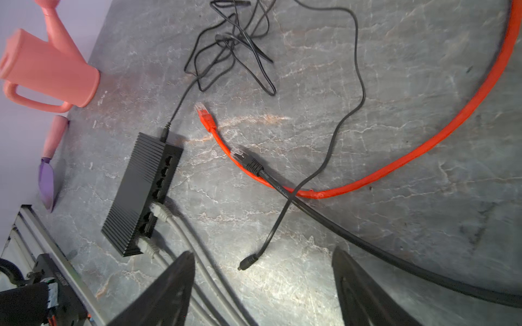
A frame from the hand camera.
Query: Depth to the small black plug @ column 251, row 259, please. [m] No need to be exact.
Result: In this image, the depth of the small black plug @ column 251, row 259 is roughly 0.17 m.
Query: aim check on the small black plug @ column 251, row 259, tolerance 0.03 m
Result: No.
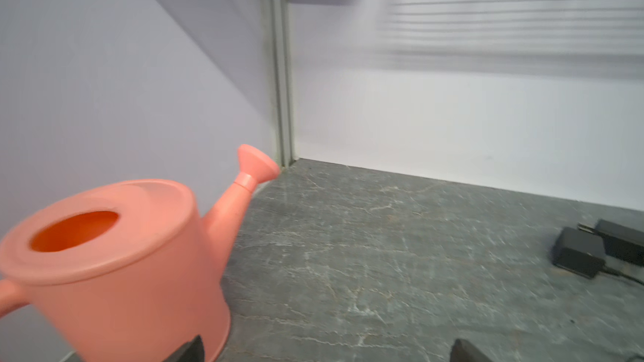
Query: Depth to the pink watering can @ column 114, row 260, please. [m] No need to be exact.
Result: In this image, the depth of the pink watering can @ column 114, row 260 is roughly 0.12 m.
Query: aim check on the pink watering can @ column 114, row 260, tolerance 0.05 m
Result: No.
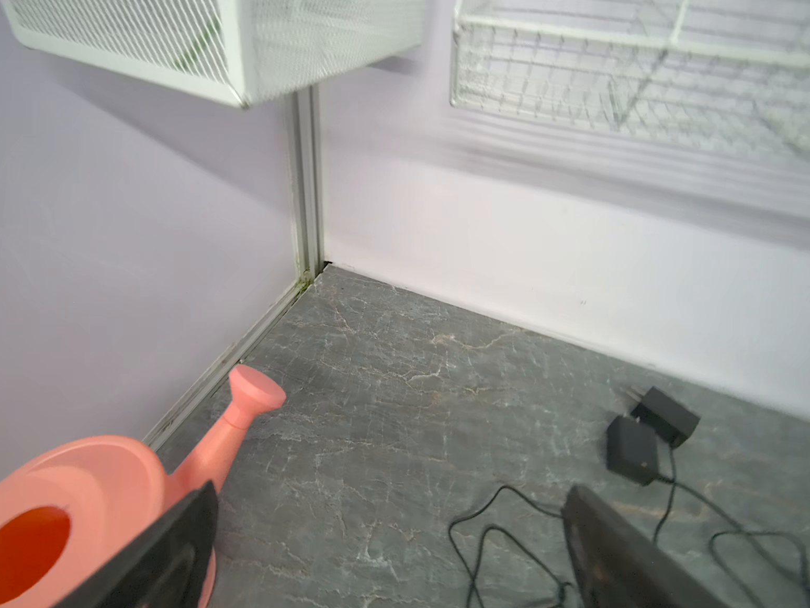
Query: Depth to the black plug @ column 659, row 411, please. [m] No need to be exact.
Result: In this image, the depth of the black plug @ column 659, row 411 is roughly 0.37 m.
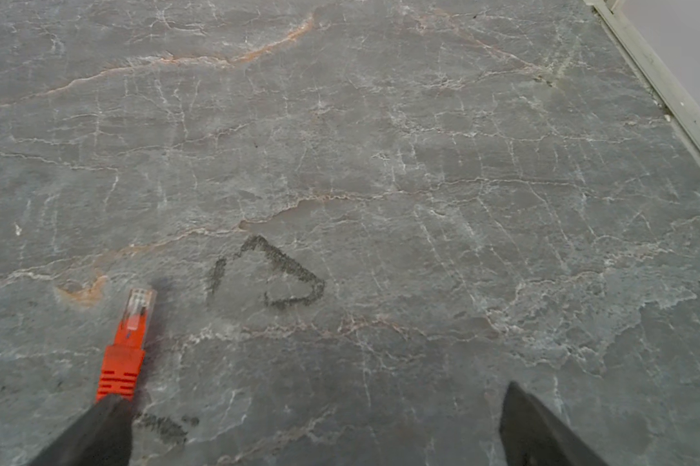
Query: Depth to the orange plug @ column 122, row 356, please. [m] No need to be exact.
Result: In this image, the depth of the orange plug @ column 122, row 356 is roughly 0.15 m.
